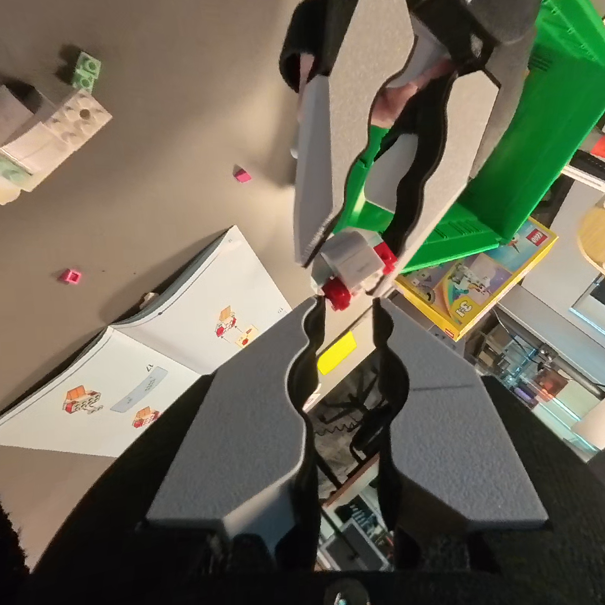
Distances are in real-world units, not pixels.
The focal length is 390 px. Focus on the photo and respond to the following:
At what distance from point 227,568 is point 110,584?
0.054 ft

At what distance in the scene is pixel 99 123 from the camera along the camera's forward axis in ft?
0.67

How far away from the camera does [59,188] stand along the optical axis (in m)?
0.24

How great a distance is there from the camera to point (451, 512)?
59 millimetres

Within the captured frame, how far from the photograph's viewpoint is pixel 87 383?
1.088ft

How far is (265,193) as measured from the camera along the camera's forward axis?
1.084 ft

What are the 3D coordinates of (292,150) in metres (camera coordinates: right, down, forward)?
(-0.002, -0.113, 0.309)

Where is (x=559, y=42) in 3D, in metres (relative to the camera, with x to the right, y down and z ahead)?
(0.253, -0.250, 0.367)

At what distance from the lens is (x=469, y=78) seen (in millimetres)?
156

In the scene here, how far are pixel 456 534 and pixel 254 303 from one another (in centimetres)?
35.3

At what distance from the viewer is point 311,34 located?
154mm

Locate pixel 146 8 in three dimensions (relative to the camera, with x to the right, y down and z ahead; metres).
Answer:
(-0.071, -0.139, 0.212)

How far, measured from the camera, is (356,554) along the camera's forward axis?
6.224 feet

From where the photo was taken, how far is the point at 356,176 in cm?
31.3
